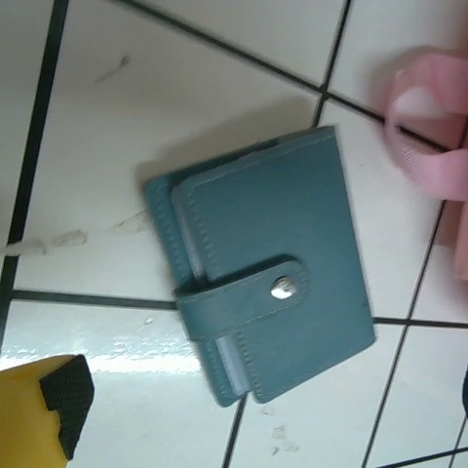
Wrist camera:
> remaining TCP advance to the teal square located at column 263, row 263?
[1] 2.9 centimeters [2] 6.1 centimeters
2
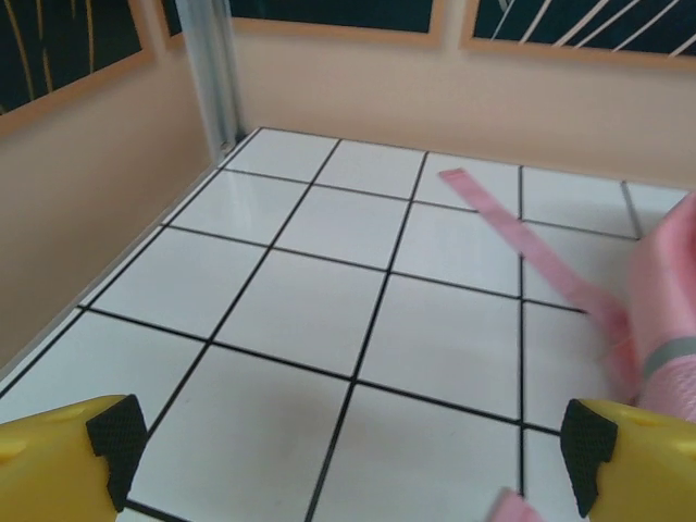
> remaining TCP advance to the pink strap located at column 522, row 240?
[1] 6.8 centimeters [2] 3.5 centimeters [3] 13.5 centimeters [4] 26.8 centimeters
4
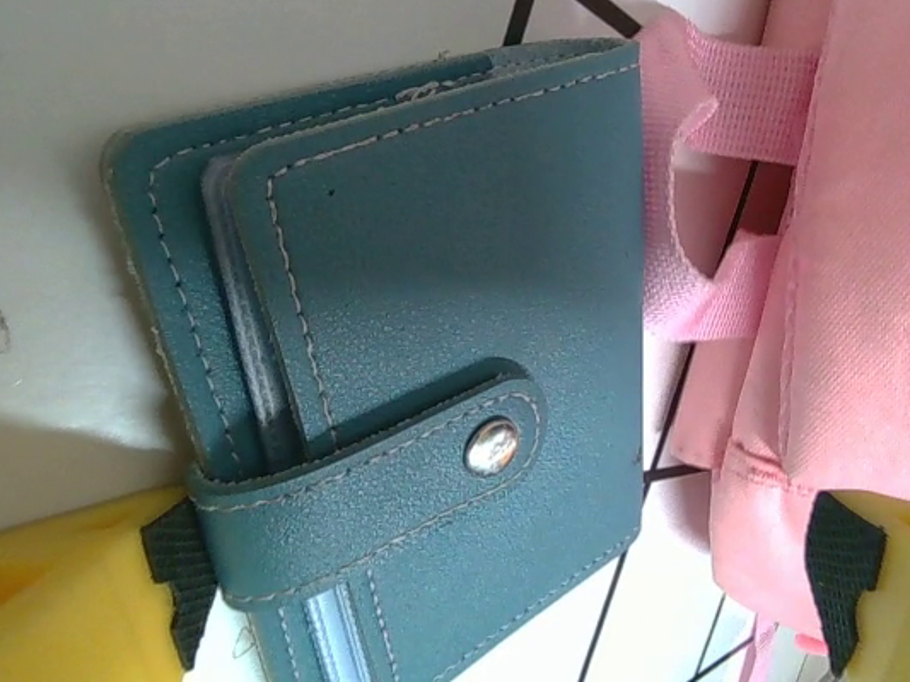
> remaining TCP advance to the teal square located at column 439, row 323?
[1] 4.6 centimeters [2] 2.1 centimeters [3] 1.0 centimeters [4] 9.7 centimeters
3
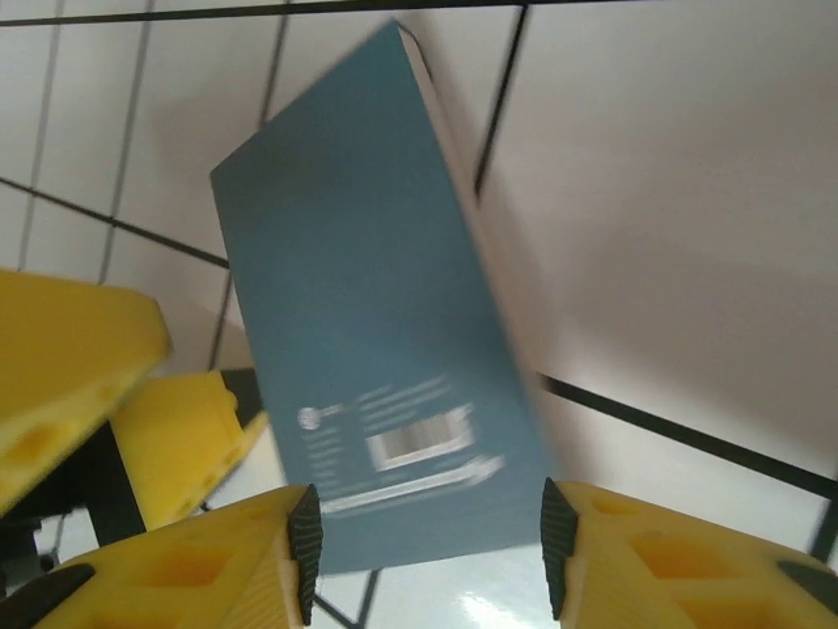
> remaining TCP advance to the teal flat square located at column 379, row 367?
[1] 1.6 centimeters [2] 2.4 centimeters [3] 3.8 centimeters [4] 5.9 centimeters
4
